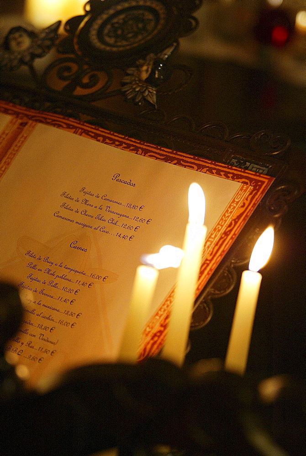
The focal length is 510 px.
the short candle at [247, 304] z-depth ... 360 mm.
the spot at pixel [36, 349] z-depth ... 538 mm.
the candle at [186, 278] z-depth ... 359 mm.
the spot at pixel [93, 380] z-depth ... 315 mm.
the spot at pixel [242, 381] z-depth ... 314 mm.
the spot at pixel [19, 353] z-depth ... 539 mm.
